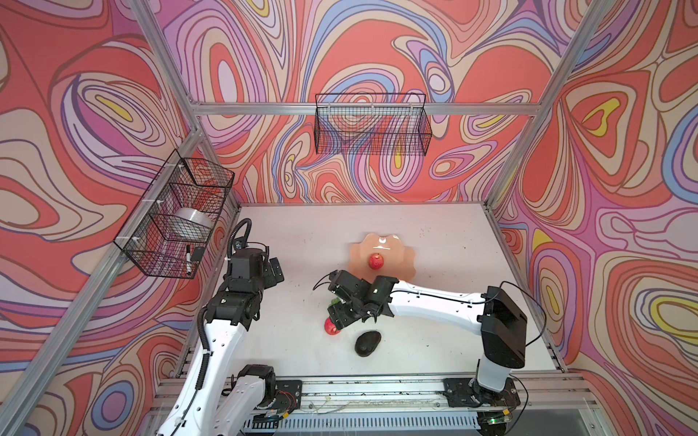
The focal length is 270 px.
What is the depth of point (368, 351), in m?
0.790
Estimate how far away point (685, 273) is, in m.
0.535
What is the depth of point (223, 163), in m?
1.100
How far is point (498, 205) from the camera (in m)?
1.232
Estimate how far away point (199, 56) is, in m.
0.807
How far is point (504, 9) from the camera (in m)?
0.748
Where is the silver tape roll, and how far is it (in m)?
(192, 218), 0.751 m
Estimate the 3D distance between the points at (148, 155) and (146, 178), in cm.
6.9
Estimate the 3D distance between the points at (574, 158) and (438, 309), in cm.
69.6
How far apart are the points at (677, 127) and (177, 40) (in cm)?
124.7
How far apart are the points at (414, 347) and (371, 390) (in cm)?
18.3
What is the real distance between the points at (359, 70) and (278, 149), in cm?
42.3
